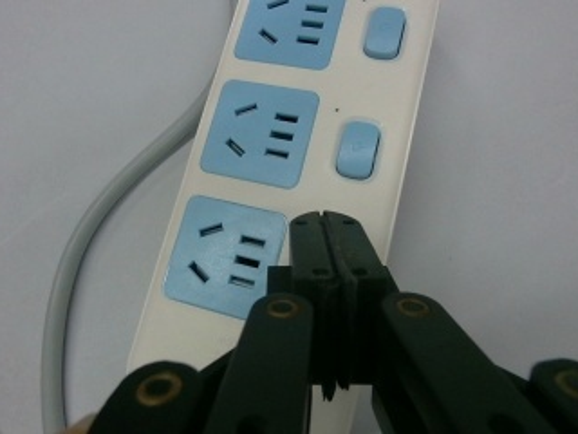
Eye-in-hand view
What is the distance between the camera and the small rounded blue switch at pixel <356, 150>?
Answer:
122 mm
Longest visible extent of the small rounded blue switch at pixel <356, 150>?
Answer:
19 mm
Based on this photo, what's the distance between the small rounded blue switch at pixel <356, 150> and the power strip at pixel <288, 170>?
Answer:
22 mm
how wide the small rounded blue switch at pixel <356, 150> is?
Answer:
11 mm
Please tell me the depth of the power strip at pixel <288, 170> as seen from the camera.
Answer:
125 mm
